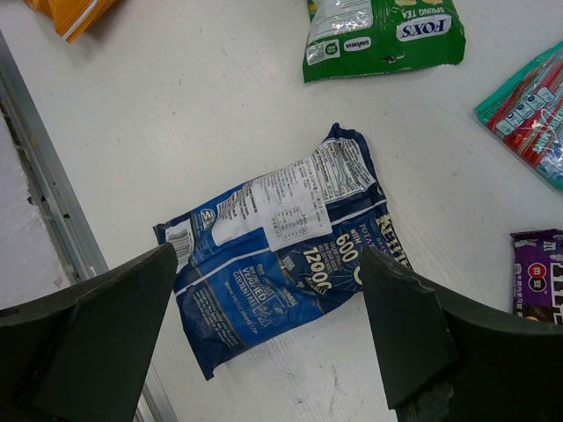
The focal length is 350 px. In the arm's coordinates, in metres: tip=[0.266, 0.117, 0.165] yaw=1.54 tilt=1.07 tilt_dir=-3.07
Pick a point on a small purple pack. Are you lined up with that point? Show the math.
Small purple pack: pixel (538, 277)
Going straight down, the gripper lands at: (301, 264)
Error right in the image ≈ 0.167 m
Error up in the image ≈ -0.009 m
Image right, in the arm's axes = (cos(yaw), sin(yaw)) = (cos(1.54), sin(1.54)) = (0.031, 1.000)
Image up, in the arm's axes = (-sin(yaw), cos(yaw)) = (-1.000, 0.031)
Move = error right * image right + error up * image up = 0.167 * (0.031, 1.000) + (-0.009) * (-1.000, 0.031) = (0.014, 0.167) m
Goal = tip + move = (0.266, 0.117) + (0.014, 0.167) = (0.280, 0.284) m
Length of the move = sqrt(0.014^2 + 0.167^2) = 0.168 m
Lined up (within 0.02 m)? 0.168 >= 0.02, so no
